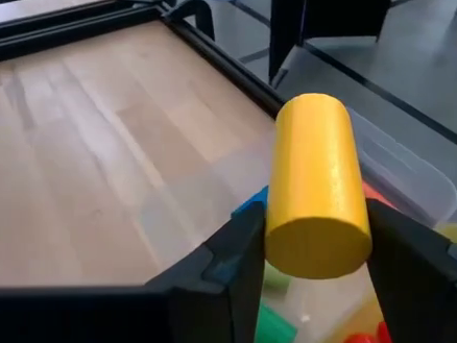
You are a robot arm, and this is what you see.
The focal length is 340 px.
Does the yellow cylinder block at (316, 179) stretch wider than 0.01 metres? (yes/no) yes
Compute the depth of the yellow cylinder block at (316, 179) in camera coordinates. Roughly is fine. roughly 4 inches
